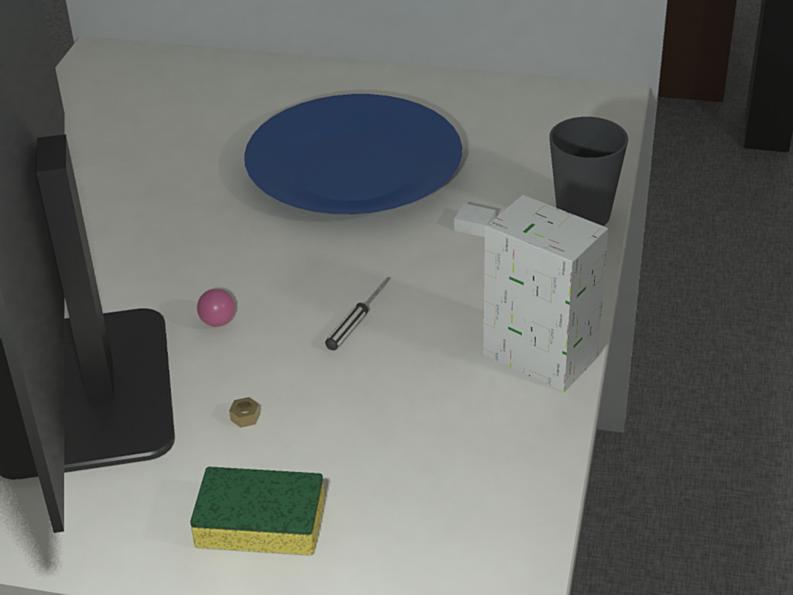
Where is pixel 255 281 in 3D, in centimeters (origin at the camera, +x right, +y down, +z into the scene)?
(-15.2, -1.7, 154.3)

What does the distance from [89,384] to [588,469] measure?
482 mm

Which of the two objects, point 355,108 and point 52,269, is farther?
point 355,108

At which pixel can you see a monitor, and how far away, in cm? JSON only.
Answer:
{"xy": [36, 285], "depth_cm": 112.4}

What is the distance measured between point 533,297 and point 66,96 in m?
0.799

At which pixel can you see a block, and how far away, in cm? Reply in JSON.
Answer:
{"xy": [473, 219], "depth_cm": 159.2}

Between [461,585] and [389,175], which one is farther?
[389,175]

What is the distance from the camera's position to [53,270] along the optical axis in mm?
1259

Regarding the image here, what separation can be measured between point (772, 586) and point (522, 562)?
2.882 ft

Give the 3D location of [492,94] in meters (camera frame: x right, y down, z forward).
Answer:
(0.123, -0.259, 1.828)

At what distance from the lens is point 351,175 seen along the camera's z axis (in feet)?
5.540

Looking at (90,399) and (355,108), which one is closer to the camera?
(90,399)

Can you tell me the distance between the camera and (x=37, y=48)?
4.518ft

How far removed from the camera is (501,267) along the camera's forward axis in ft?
4.443

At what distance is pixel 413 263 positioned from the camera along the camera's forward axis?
5.117 ft

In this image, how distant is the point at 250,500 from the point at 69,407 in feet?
0.794

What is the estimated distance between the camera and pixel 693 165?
2794 mm

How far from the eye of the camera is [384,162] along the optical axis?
67.26 inches

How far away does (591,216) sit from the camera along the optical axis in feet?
5.192
